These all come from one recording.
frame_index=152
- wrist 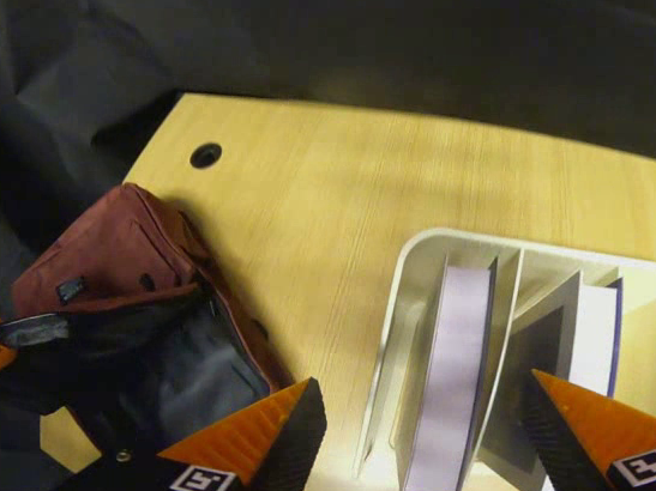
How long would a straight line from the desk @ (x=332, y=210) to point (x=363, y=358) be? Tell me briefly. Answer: Best guess: 21.7 cm.
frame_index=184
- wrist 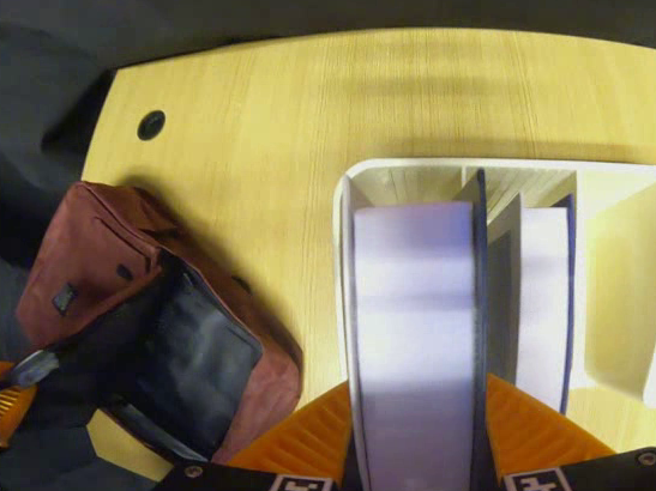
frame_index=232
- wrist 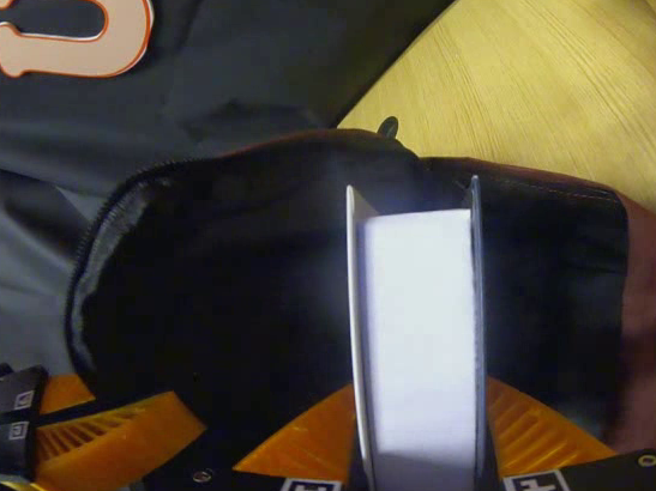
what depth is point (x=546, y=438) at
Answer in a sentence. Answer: The camera is 8.2 cm from point (x=546, y=438).
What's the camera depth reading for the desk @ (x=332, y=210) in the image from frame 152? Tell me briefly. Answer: 50.5 cm.
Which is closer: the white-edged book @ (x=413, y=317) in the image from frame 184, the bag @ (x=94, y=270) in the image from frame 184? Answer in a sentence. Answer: The white-edged book is closer to the camera.
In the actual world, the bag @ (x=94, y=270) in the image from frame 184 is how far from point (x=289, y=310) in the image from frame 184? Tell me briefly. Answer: Roughly 25.9 cm in a straight line.
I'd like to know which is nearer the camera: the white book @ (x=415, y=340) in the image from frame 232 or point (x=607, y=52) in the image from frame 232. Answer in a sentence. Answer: The white book @ (x=415, y=340) in the image from frame 232 is the nearer one.
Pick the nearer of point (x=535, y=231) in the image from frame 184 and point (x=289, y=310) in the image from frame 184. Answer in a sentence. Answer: Point (x=535, y=231) in the image from frame 184 is the nearer one.
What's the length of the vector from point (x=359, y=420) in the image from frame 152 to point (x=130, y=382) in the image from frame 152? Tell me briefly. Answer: About 27.9 cm, straight-line.
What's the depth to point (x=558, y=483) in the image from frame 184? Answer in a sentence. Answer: That's 5.7 cm.
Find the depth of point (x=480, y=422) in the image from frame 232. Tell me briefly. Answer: Roughly 9.7 cm.
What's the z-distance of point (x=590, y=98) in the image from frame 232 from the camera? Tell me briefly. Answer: About 24.5 cm.
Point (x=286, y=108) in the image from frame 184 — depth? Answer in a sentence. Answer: It's roughly 48.4 cm from the lens.
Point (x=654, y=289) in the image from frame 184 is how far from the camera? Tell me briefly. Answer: Roughly 22.6 cm.
